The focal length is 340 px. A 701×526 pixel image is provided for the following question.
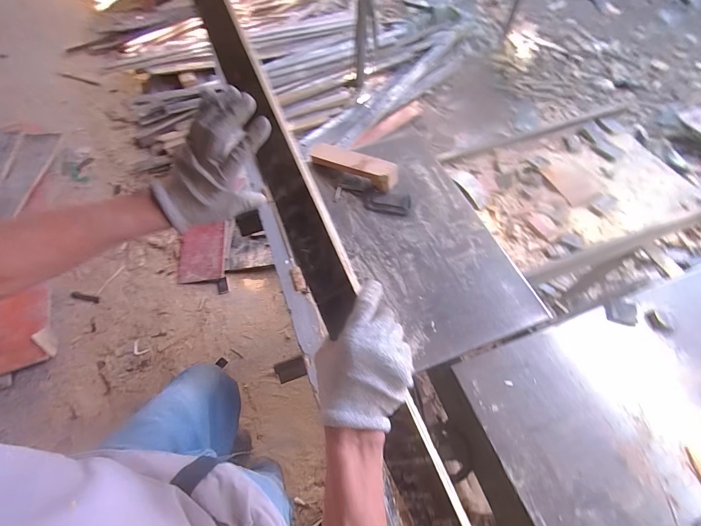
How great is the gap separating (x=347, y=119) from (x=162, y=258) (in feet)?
4.777

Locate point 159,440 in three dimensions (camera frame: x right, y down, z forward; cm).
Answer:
(-32.3, 30.0, 57.5)

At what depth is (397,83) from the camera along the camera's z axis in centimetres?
243.4

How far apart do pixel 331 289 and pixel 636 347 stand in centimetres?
75.4

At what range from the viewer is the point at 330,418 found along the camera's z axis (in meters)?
0.337

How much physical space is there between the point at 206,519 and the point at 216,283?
1.530m

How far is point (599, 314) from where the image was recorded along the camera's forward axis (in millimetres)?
788

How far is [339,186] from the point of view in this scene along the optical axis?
3.447 ft

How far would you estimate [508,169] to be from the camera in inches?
45.18

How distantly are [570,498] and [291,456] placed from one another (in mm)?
1016

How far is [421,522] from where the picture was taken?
0.371 meters

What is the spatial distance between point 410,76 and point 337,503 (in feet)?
8.850

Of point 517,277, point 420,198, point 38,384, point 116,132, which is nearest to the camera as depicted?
point 517,277

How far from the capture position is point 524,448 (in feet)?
2.172

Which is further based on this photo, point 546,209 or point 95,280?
point 95,280

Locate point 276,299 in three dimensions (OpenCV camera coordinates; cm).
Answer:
(-37.6, 18.6, 173.3)

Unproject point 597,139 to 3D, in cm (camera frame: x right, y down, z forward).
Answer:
(87.7, -43.7, 120.8)

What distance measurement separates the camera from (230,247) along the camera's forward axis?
6.050 feet

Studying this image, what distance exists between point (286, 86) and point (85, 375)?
2.181 meters

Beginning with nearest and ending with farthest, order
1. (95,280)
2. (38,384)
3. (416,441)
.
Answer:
(416,441) < (38,384) < (95,280)

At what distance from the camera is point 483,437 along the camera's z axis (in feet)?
2.625

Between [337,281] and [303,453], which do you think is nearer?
[337,281]
